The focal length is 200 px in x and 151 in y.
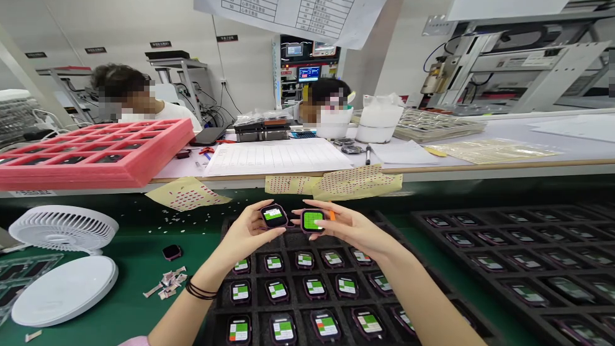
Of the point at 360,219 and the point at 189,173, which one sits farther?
the point at 189,173

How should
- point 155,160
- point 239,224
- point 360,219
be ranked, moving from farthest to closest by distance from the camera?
point 155,160
point 360,219
point 239,224

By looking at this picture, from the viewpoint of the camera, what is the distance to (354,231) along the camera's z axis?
0.284 metres

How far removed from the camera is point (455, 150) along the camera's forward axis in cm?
55.3

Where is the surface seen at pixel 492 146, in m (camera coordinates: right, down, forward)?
(0.427, -0.080, 0.597)

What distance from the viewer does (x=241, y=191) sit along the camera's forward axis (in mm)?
718

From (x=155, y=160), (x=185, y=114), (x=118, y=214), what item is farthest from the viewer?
(x=185, y=114)

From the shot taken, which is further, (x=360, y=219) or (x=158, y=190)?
(x=158, y=190)

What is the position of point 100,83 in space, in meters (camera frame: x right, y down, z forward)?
(-0.888, -0.526, 0.706)

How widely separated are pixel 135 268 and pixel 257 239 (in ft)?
1.213

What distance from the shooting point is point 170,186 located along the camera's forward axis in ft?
1.202

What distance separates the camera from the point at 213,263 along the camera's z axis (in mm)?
230

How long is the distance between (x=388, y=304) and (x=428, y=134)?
516 millimetres

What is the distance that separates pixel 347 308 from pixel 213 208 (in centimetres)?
49.4

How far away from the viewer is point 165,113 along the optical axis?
99.2cm

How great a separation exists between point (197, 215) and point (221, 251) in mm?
411

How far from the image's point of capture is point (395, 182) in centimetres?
47.0

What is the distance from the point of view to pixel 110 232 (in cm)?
33.8

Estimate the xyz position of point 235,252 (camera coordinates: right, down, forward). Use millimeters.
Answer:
(-95, 142, 245)

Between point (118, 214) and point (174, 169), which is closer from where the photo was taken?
point (174, 169)

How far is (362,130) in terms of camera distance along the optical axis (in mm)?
591

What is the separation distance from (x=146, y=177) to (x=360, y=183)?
444mm

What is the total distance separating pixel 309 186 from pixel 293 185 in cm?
3.3
